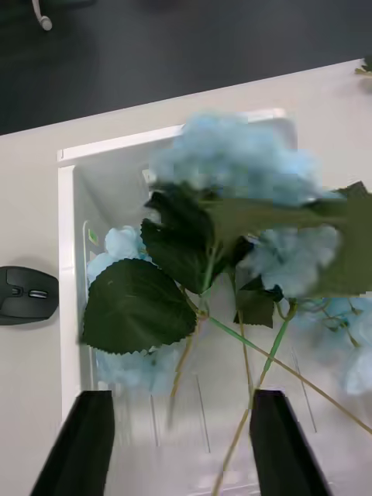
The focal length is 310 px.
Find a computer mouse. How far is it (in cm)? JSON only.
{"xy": [28, 294], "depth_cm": 35.8}
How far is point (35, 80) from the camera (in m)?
1.62
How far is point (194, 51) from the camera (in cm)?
161.5
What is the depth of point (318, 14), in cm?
165.5
